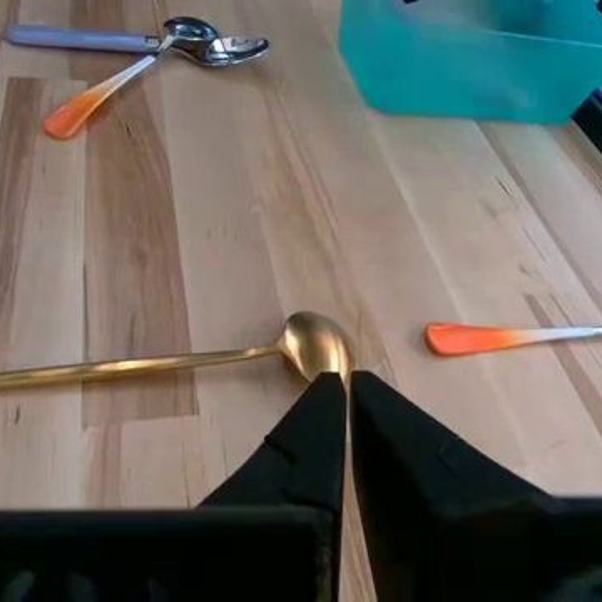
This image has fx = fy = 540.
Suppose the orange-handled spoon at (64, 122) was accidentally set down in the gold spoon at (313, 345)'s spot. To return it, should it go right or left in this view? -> left
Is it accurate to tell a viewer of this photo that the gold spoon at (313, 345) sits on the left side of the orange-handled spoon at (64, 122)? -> no
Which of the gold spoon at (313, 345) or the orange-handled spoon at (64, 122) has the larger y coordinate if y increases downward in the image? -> the gold spoon
